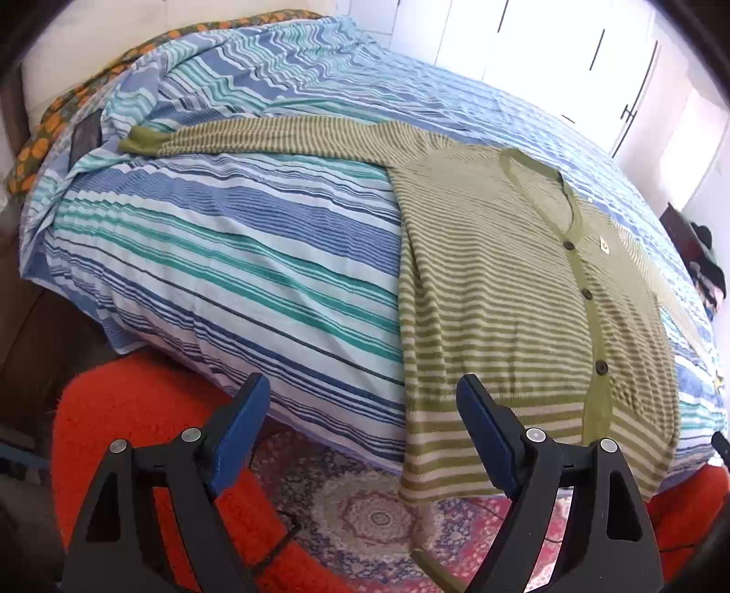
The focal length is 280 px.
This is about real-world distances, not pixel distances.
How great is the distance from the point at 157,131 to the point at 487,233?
0.512m

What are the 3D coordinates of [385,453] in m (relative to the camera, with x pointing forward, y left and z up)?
(0.172, -0.016, -0.104)

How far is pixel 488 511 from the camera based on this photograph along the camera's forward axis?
1.552 feet

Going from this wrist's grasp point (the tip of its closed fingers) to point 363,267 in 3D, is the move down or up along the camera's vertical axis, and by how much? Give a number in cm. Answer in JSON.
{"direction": "up", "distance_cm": 6.0}

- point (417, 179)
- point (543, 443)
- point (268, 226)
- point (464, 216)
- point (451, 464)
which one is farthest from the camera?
point (417, 179)

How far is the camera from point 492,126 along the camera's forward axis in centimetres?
56.1

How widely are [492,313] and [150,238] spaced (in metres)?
0.306

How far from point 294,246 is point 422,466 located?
186 mm

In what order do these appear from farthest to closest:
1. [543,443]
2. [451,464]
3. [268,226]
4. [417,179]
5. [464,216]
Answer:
[417,179]
[464,216]
[268,226]
[451,464]
[543,443]

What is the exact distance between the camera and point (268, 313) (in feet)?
0.595

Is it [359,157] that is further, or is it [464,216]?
[359,157]

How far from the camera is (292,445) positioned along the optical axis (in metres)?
0.525

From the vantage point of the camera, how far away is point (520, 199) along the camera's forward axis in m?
0.340

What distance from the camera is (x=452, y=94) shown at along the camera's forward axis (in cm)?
71.8

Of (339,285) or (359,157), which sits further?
(359,157)

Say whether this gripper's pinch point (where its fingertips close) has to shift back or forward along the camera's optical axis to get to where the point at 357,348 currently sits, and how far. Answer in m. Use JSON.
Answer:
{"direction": "forward", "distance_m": 0.050}

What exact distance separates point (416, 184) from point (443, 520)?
64.9cm

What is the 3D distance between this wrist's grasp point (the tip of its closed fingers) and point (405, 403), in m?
0.057

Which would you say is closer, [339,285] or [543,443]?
[543,443]

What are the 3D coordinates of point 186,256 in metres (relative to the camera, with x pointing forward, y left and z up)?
(0.196, 0.143, 0.036)

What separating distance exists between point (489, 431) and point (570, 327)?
0.201m

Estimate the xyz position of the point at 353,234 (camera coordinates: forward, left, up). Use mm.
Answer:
(230, 6, 56)

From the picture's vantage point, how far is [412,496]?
15.6 cm

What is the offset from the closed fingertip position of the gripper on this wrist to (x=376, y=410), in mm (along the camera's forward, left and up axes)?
(40, -10, -35)

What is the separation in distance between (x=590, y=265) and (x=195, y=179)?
502 millimetres

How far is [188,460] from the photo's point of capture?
5.6cm

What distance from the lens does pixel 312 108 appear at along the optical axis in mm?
412
